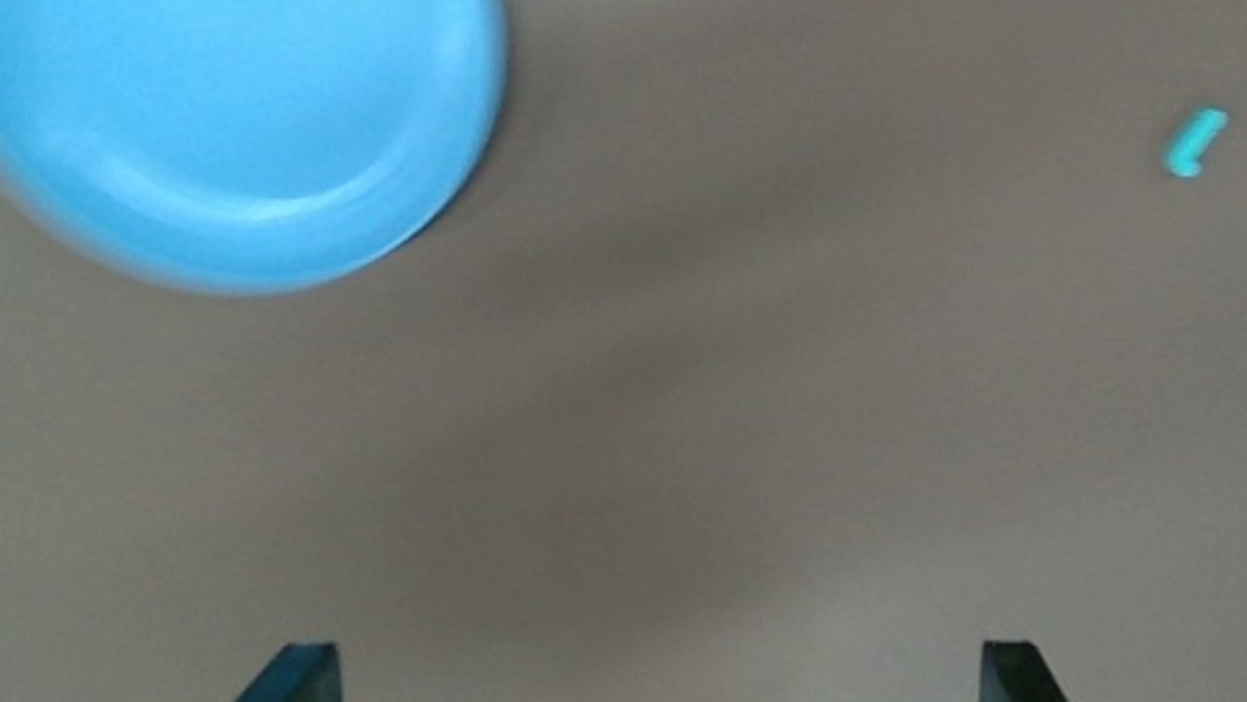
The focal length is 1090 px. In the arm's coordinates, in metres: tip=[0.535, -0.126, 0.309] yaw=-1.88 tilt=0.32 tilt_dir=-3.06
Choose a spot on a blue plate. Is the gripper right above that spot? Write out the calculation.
Blue plate: pixel (222, 18)
Going straight down, the gripper lands at: (612, 124)
Error right in the picture ≈ -0.148 m
Error up in the picture ≈ 0.052 m
Picture right, in the arm's axes = (cos(yaw), sin(yaw)) = (cos(-1.88), sin(-1.88)) = (-0.304, -0.953)
Picture up, in the arm's axes = (-sin(yaw), cos(yaw)) = (0.953, -0.304)
Move = error right · picture right + error up · picture up = -0.148 · (-0.304, -0.953) + 0.052 · (0.953, -0.304) = (0.095, 0.125) m
Goal = tip + move = (0.535, -0.126) + (0.095, 0.125) = (0.630, -0.001) m
Length of the move = √(0.095² + 0.125²) = 0.157 m
Lined up (within 0.02 m)? 0.157 ≥ 0.02, so no
